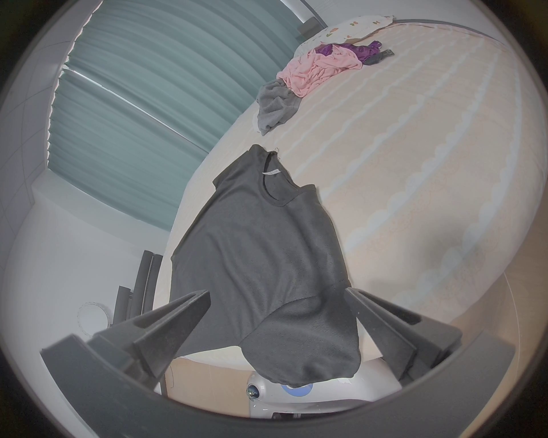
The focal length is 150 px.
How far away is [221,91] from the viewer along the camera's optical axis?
42.64 inches

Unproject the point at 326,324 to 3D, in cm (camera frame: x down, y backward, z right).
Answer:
(9.7, -11.4, 4.9)

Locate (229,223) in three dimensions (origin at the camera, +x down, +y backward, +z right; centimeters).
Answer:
(0.9, -33.1, -10.2)

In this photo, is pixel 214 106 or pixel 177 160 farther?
pixel 177 160

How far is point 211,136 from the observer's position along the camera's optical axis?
1.399 metres

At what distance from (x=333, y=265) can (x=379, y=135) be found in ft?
0.606

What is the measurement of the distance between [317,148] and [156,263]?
255.8cm

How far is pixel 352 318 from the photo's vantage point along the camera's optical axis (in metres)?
0.105

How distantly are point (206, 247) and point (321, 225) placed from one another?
0.320 m

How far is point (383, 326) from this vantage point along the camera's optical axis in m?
0.049

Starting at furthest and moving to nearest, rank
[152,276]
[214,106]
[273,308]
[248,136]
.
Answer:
1. [152,276]
2. [214,106]
3. [248,136]
4. [273,308]

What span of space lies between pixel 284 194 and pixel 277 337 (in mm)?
199

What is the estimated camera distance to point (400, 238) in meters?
0.110

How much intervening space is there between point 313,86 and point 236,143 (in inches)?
15.80

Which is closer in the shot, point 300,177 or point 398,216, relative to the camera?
point 398,216

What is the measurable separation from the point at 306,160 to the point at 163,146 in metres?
1.830

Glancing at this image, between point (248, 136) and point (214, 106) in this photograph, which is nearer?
point (248, 136)

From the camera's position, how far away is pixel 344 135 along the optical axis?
0.675 feet

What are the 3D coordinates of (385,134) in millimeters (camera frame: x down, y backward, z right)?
(-115, -154, 152)

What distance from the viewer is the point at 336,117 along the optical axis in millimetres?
235

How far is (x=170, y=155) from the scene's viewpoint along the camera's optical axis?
4.678 ft

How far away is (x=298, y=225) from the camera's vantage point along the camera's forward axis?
0.629 feet

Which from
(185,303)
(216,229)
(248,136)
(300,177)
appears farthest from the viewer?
(248,136)
